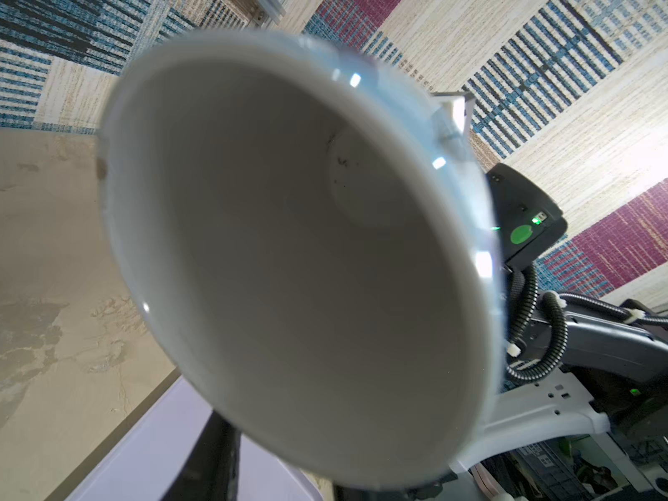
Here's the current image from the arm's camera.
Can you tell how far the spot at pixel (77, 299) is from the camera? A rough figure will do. 29 cm
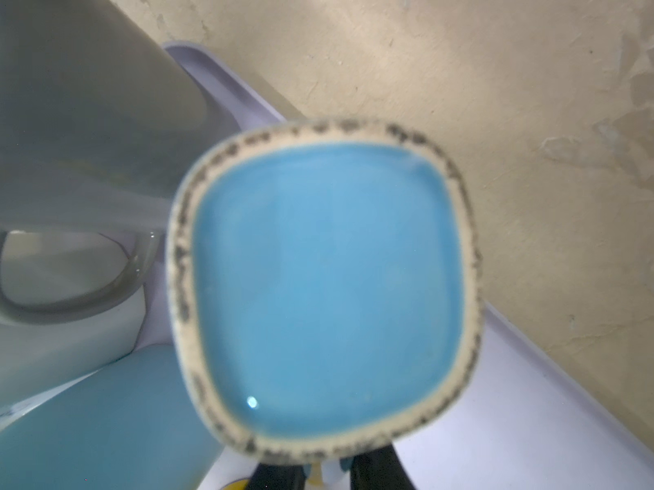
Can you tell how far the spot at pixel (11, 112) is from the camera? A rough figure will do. 5 cm
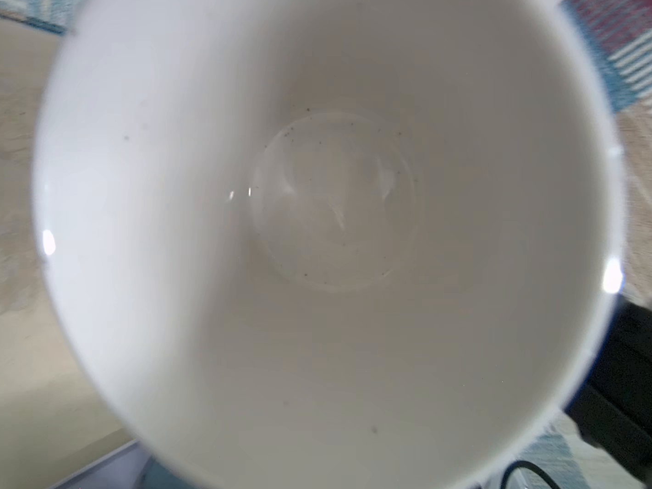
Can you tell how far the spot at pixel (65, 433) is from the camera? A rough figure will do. 22 cm
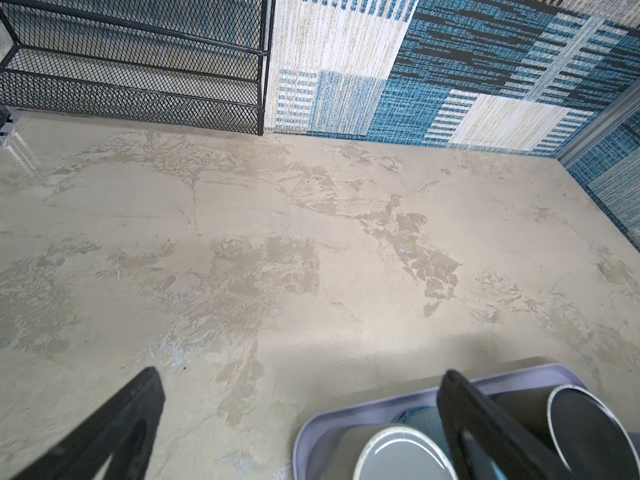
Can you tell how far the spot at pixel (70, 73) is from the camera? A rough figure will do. 36 cm
